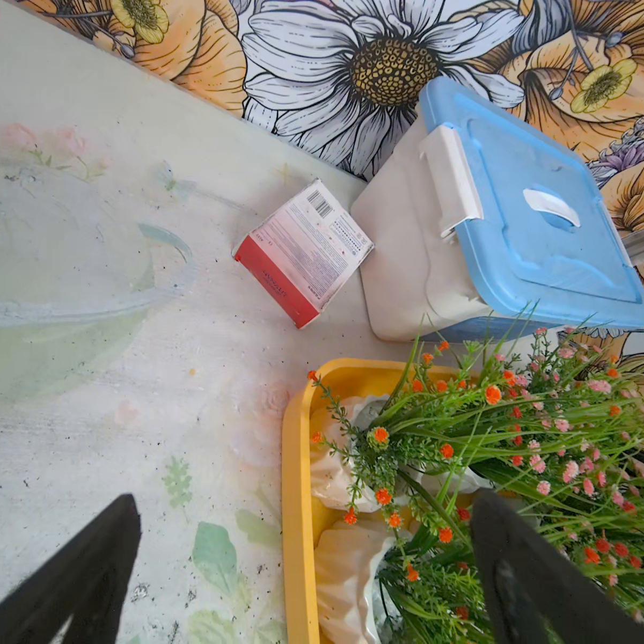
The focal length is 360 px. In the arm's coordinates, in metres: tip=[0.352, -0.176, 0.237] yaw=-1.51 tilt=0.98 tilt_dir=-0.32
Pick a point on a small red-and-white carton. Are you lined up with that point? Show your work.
Small red-and-white carton: at (305, 251)
Going straight down, the gripper lands at: (165, 494)
Offset right in the image ≈ 0.100 m
Offset up in the image ≈ 0.215 m
Image right, in the arm's axes = (cos(yaw), sin(yaw)) = (cos(-1.51), sin(-1.51)) = (0.061, -0.998)
Image up, in the arm's axes = (-sin(yaw), cos(yaw)) = (0.998, 0.061)
Move = offset right × image right + offset up × image up = 0.100 × (0.061, -0.998) + 0.215 × (0.998, 0.061) = (0.221, -0.087) m
New position = tip + move = (0.352, -0.176) + (0.221, -0.087) = (0.573, -0.263) m
Length of the move = √(0.221² + (-0.087)²) = 0.238 m
Lined up (within 0.02 m)? 0.238 ≥ 0.02, so no
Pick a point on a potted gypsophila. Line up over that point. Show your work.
Potted gypsophila: at (541, 423)
Going straight down, the gripper lands at: (165, 494)
Offset right in the image ≈ 0.240 m
Offset up in the image ≈ 0.045 m
Image right, in the arm's axes = (cos(yaw), sin(yaw)) = (cos(-1.51), sin(-1.51)) = (0.061, -0.998)
Image up, in the arm's axes = (-sin(yaw), cos(yaw)) = (0.998, 0.061)
Move = offset right × image right + offset up × image up = 0.240 × (0.061, -0.998) + 0.045 × (0.998, 0.061) = (0.060, -0.237) m
New position = tip + move = (0.352, -0.176) + (0.060, -0.237) = (0.412, -0.413) m
Length of the move = √(0.060² + (-0.237)²) = 0.244 m
Already lined up (within 0.02 m)? 0.244 ≥ 0.02, so no
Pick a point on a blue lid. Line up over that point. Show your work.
Blue lid: at (555, 264)
Going straight down, the gripper lands at: (165, 494)
Offset right in the image ≈ 0.306 m
Offset up in the image ≈ 0.190 m
Image right, in the arm's axes = (cos(yaw), sin(yaw)) = (cos(-1.51), sin(-1.51)) = (0.061, -0.998)
Image up, in the arm's axes = (-sin(yaw), cos(yaw)) = (0.998, 0.061)
Move = offset right × image right + offset up × image up = 0.306 × (0.061, -0.998) + 0.190 × (0.998, 0.061) = (0.208, -0.294) m
New position = tip + move = (0.352, -0.176) + (0.208, -0.294) = (0.560, -0.470) m
Length of the move = √(0.208² + (-0.294)²) = 0.360 m
Already lined up (within 0.02 m)? 0.360 ≥ 0.02, so no
